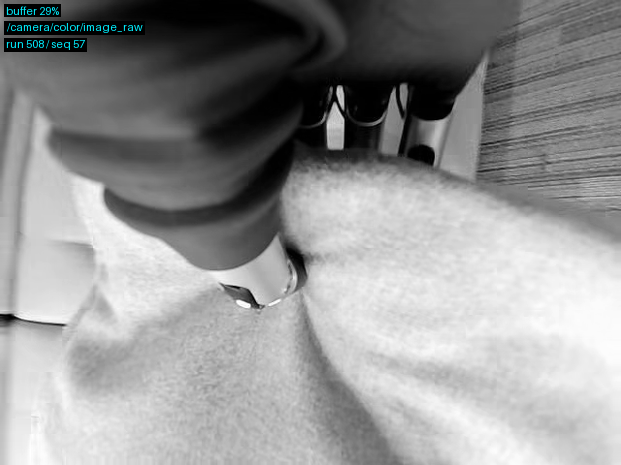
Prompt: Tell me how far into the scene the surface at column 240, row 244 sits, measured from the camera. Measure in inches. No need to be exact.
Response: 3

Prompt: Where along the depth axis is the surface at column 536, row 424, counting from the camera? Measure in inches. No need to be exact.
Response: 3

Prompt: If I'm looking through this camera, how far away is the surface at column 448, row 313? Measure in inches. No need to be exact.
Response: 4

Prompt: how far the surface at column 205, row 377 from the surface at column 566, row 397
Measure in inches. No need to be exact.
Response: 4

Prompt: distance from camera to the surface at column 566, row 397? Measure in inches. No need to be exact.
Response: 3

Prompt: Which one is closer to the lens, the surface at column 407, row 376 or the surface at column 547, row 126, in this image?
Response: surface at column 407, row 376

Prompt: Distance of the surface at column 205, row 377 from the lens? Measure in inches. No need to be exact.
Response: 4

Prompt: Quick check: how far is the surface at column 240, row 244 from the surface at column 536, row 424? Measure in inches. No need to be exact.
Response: 4

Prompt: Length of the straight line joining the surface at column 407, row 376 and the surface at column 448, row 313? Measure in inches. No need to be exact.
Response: 1

